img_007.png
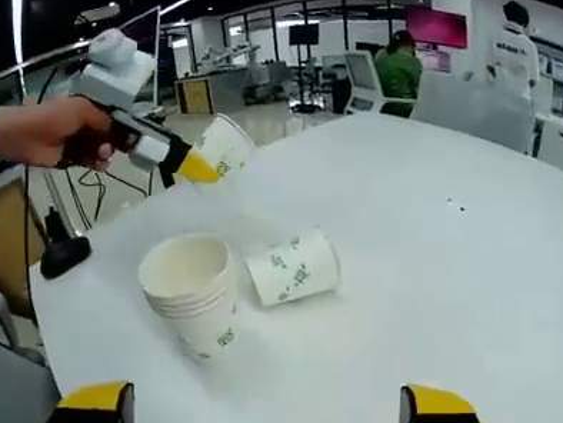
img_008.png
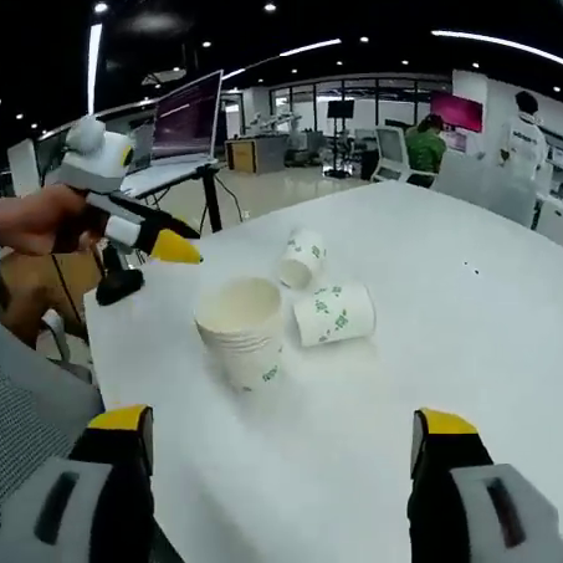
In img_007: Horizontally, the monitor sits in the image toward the right.
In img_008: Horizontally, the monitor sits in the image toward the left.
